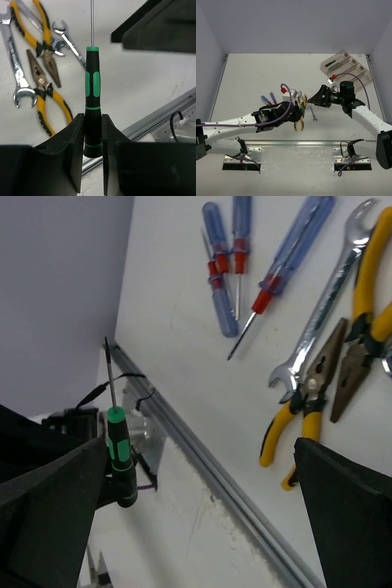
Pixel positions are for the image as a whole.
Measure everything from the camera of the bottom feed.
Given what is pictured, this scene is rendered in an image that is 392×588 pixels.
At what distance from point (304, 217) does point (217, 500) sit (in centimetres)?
33.3

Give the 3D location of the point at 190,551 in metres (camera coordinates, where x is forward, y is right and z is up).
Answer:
(0.475, -0.008, -0.238)

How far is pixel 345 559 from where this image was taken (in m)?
0.096

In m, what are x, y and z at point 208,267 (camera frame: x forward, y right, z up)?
(0.406, 0.016, 0.157)

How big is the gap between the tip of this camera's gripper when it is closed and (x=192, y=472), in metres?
0.332

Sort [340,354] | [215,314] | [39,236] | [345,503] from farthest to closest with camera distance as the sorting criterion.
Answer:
[39,236] > [215,314] > [340,354] > [345,503]

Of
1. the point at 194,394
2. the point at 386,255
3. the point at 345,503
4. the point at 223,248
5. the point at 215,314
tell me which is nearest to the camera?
the point at 345,503

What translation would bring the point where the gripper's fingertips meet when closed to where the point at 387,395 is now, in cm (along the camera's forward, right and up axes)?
(8.7, 14.2, 2.2)

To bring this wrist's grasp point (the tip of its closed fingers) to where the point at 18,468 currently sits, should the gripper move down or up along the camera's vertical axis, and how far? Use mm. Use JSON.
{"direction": "down", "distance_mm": 25}

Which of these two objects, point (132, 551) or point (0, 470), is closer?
point (0, 470)

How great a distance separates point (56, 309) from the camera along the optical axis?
2.339ft

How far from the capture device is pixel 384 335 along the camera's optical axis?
0.224m

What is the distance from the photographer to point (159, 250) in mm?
550

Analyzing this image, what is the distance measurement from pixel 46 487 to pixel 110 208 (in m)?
0.712

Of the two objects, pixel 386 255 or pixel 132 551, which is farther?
pixel 132 551

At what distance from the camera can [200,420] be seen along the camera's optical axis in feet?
1.491

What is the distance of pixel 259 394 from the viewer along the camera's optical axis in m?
0.351

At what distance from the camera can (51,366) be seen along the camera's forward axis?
76.9cm

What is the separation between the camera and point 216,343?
41.8 cm

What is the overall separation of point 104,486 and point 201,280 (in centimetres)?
32.6

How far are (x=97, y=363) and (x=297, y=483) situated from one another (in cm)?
63.7

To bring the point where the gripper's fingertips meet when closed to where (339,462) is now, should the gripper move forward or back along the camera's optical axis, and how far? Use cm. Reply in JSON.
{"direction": "back", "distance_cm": 4.2}

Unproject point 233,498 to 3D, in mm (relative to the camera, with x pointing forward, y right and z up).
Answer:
(395, 47, -131)

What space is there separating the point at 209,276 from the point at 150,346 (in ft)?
0.681

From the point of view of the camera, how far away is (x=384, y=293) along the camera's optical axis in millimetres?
235

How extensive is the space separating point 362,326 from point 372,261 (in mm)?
47

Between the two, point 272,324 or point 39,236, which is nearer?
point 272,324
